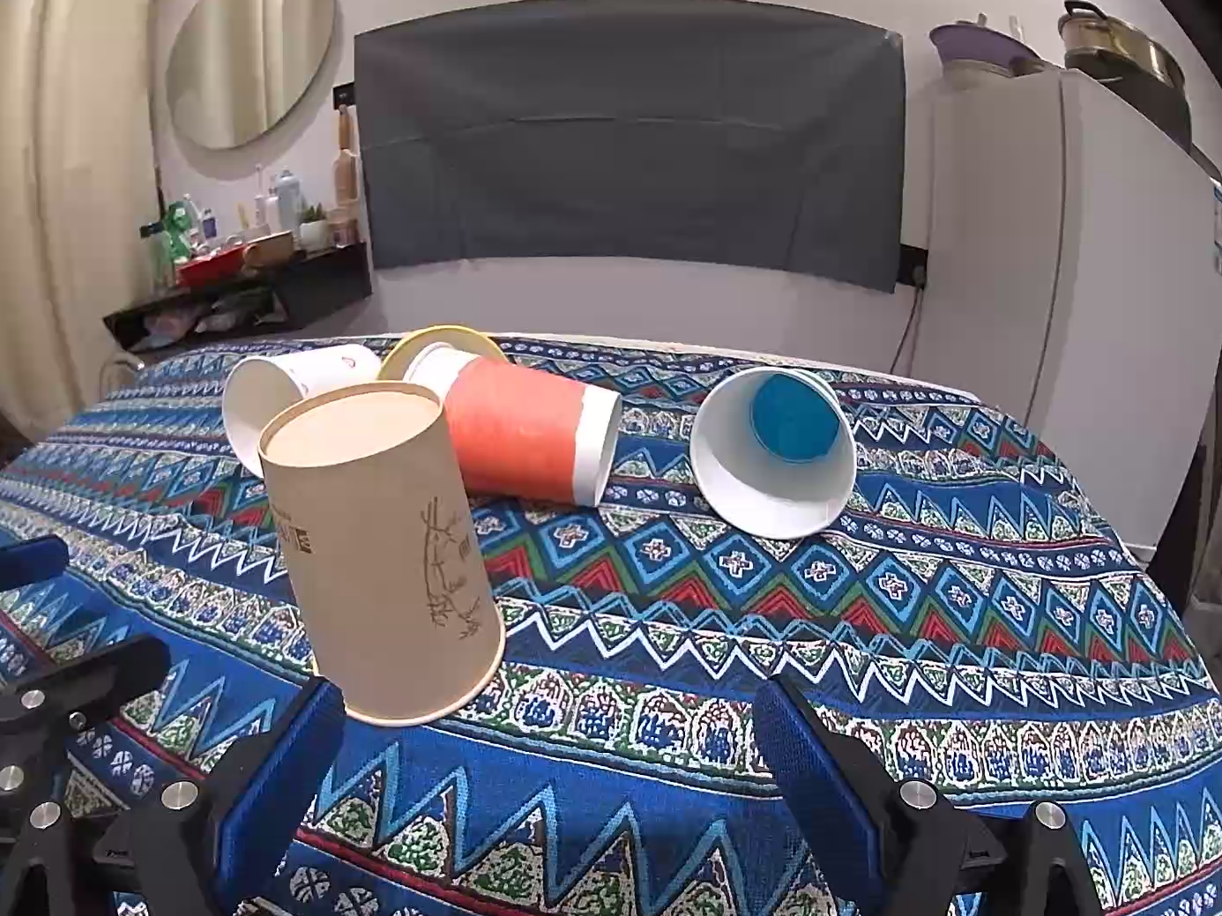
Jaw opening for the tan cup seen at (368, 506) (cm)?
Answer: 5.2 cm
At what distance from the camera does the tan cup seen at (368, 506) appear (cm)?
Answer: 12.2 cm
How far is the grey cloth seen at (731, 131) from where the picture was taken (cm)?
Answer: 78.5 cm
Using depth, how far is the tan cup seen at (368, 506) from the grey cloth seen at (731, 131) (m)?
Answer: 1.094 m
